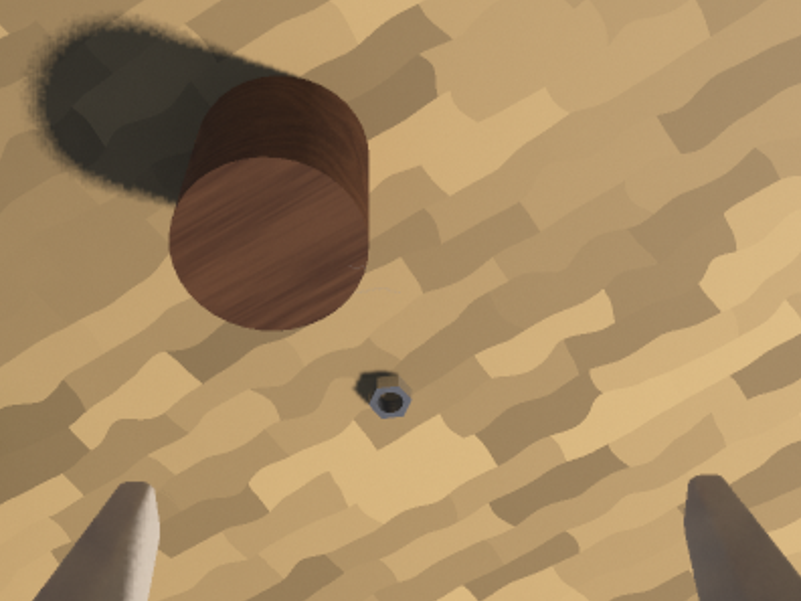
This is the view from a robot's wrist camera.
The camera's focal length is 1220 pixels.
<question>Give the straight-line distance between the nut and the tool tip. Use millimeters. Tell me briefly.</question>
<answer>About 170 mm from the nut.</answer>
<question>Camera view: the cylinder left or right of the gripper? Tell me briefly.</question>
<answer>Left, judging by the image.</answer>
<question>Tell me how much farther the gripper must advance to line up with the cylinder. Use millimeters. Tell me briefly.</question>
<answer>102 mm along the approach axis.</answer>
